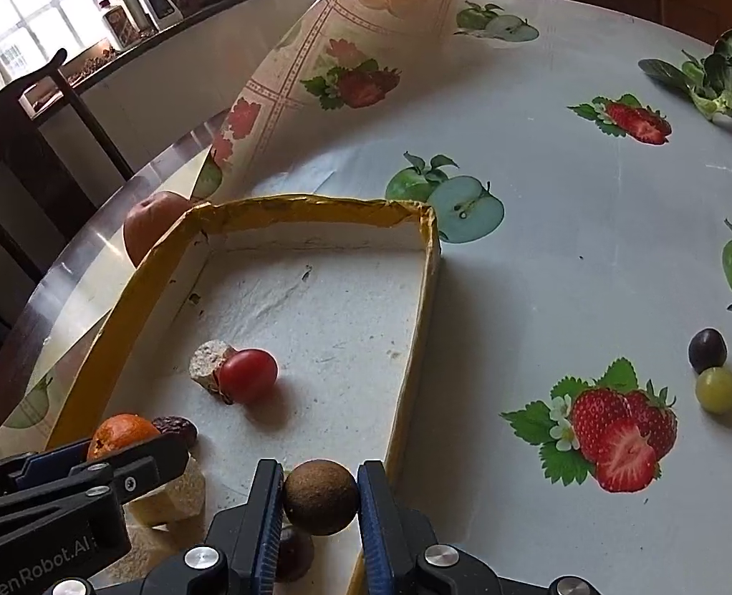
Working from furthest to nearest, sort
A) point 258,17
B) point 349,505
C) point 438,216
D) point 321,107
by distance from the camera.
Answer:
point 258,17
point 321,107
point 438,216
point 349,505

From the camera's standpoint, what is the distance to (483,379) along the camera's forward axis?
0.22 metres

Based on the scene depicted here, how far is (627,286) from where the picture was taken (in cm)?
23.7

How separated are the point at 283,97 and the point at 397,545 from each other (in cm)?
40.9

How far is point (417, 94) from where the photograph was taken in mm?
375

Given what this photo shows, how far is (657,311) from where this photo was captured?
0.22 meters

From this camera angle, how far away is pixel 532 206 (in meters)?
0.29

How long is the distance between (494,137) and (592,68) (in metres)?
0.15

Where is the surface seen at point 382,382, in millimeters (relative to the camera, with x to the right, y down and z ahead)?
(9, 45, 231)

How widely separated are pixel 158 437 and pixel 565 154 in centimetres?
32.1

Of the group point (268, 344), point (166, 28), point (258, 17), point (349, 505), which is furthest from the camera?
point (258, 17)

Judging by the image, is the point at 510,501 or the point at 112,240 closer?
the point at 510,501

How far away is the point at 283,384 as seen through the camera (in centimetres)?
24.4

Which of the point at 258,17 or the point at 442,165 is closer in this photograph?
the point at 442,165

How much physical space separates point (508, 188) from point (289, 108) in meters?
0.22

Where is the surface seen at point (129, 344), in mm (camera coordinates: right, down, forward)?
(-153, 27, 257)

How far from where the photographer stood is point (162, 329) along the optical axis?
0.29 m

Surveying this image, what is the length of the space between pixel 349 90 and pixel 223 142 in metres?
0.13

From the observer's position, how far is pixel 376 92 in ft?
1.28

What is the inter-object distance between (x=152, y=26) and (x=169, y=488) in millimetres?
1316

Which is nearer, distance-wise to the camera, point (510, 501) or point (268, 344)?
point (510, 501)

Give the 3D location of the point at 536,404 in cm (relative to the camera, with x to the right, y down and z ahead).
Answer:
(8.7, 5.1, 20.7)

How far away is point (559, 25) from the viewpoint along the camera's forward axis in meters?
0.38
